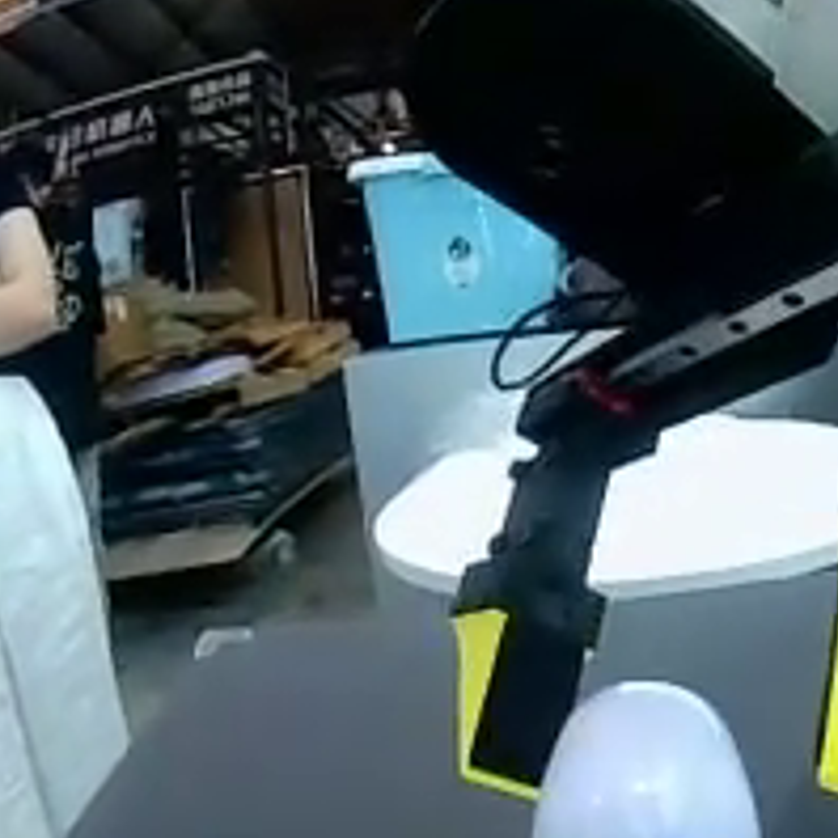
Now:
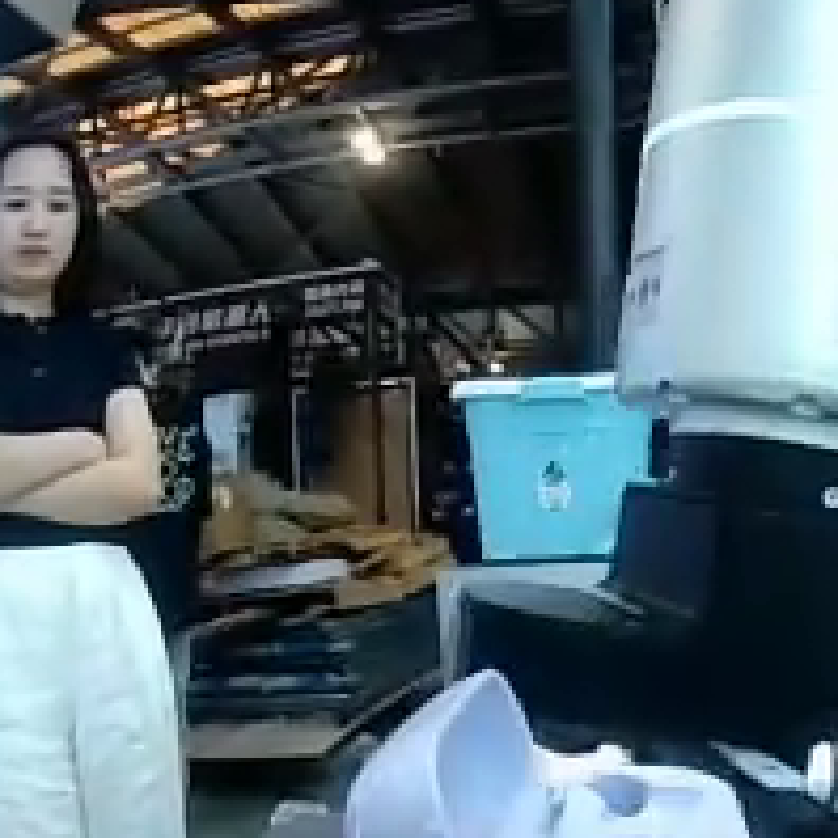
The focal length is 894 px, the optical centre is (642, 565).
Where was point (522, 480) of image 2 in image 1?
[427, 258]
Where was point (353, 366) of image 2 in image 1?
[243, 159]
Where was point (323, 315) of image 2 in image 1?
[210, 111]
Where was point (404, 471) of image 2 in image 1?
[300, 260]
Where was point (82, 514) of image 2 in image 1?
out of view
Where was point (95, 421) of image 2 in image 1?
out of view
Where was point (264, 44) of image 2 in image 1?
out of view
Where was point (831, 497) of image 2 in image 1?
moved
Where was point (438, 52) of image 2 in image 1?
out of view
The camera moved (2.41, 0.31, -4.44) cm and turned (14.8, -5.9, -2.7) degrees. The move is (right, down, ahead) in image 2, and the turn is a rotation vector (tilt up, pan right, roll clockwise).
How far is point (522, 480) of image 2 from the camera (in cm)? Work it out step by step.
Match in image 1: (427, 258)
Lens distortion: too large to triangulate
Depth ~ 147.7 cm
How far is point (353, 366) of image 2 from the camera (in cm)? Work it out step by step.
Match in image 1: (243, 159)
Lens distortion: too large to triangulate
Depth ~ 589.7 cm
